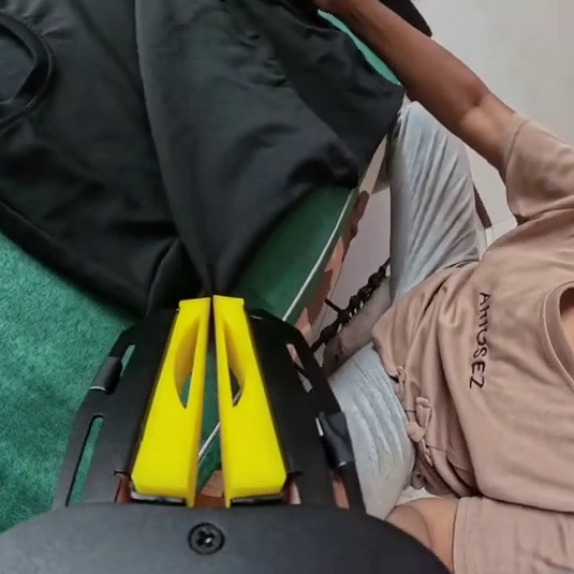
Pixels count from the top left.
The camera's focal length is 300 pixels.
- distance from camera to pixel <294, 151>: 32.5 cm
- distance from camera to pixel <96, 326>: 18.0 cm
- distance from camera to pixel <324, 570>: 4.0 cm
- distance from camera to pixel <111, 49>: 22.0 cm
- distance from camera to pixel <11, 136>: 14.2 cm
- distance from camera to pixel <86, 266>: 17.6 cm
